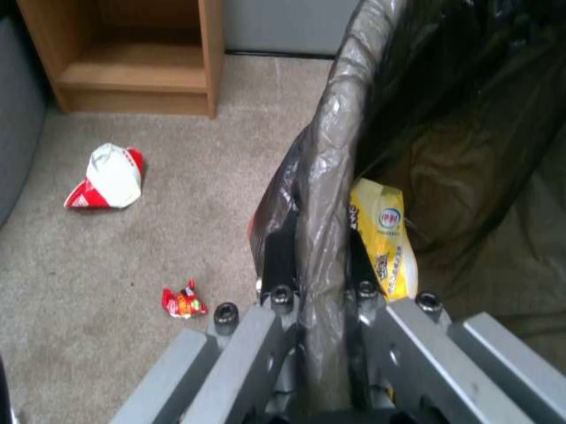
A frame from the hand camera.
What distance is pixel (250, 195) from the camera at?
approximately 60.0 cm
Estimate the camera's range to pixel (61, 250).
approximately 49.8 cm
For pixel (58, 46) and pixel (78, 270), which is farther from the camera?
pixel (58, 46)
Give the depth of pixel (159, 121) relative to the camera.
approximately 72.2 cm
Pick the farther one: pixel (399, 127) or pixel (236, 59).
pixel (236, 59)
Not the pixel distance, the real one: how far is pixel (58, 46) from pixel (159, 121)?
approximately 25.4 cm
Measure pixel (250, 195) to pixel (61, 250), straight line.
approximately 34.2 cm
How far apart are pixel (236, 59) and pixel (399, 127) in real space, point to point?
approximately 82.6 cm
